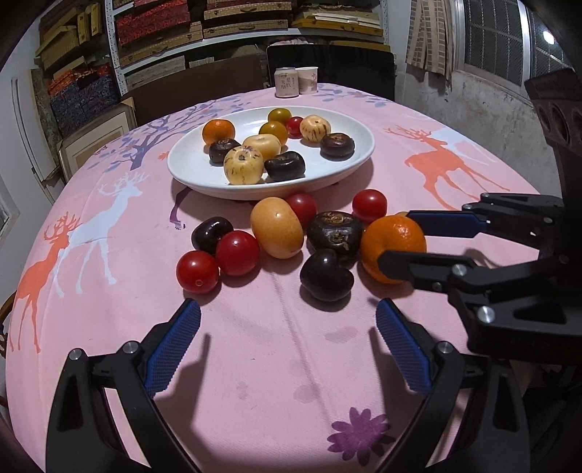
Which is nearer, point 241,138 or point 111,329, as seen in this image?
point 111,329

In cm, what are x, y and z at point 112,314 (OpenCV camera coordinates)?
(-14.1, 6.0, 13.2)

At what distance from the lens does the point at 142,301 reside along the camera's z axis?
0.467 ft

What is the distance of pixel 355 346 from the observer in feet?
0.38

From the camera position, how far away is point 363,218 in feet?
0.59

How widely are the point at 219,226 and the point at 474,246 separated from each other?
22.5 cm

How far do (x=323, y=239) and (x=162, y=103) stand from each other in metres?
1.44

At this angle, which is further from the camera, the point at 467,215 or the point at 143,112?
the point at 143,112

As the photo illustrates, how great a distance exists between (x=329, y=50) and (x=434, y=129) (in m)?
1.24

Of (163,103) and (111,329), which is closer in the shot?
(111,329)

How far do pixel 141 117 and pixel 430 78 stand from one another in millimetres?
1973

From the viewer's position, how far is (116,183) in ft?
0.93

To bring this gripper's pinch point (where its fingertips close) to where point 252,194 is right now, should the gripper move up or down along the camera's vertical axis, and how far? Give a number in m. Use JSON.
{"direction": "up", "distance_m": 0.072}

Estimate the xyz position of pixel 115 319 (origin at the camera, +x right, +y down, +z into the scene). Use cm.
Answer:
(-13.5, 6.3, 12.9)

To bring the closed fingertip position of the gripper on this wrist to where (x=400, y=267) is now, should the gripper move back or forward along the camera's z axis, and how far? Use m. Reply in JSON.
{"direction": "back", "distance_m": 0.023}

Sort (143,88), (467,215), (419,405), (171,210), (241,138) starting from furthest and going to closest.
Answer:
(143,88), (241,138), (171,210), (467,215), (419,405)

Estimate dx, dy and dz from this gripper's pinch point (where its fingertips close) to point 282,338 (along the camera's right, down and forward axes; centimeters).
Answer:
(-0.3, 2.4, -0.6)

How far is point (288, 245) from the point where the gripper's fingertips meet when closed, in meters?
0.04

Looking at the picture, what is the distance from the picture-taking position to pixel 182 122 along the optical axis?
1.543 ft

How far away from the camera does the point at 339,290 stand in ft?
0.41

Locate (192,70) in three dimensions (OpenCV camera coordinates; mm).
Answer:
(-573, -1024, 970)

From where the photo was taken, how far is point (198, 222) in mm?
201

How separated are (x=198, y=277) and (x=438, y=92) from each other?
1798mm

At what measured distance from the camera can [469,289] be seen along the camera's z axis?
6.8 centimetres

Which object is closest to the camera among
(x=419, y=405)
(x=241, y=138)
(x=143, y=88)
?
(x=419, y=405)

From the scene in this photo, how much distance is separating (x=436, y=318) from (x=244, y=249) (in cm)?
13.8

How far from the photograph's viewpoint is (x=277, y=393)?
10.1cm
